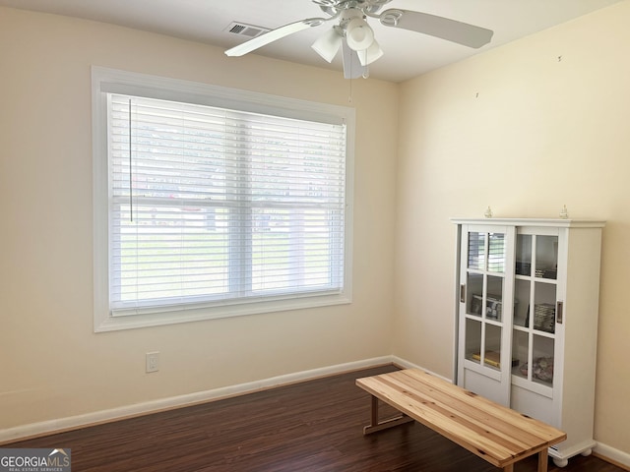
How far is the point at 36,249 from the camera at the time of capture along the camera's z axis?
2621 mm

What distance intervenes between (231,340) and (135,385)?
72cm

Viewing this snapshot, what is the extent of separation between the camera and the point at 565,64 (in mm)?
2654

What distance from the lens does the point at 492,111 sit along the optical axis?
312 cm

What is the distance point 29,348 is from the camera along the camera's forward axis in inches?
103

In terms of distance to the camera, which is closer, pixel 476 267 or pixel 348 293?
pixel 476 267

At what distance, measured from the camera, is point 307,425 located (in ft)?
9.32

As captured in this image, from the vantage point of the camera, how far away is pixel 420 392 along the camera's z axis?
8.39 ft

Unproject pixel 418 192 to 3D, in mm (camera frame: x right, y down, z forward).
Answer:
(911, -384, 3771)

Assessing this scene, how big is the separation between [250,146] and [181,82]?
2.12 ft

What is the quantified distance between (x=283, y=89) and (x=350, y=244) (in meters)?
1.40

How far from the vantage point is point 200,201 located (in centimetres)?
309

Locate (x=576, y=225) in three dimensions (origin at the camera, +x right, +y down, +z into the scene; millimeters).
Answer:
(1417, -56, 2332)

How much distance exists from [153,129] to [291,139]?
3.46ft

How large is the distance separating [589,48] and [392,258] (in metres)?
2.19

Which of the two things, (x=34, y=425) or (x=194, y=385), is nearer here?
(x=34, y=425)

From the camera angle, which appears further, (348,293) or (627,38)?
(348,293)

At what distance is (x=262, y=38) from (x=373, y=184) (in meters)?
2.14

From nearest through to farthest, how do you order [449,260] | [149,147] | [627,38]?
[627,38], [149,147], [449,260]

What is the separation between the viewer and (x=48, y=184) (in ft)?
8.65

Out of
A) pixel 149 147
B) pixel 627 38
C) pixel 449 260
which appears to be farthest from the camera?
pixel 449 260

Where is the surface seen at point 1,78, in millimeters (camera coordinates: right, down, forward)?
(-1819, -917, 2496)

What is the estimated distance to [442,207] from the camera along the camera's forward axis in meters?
3.55
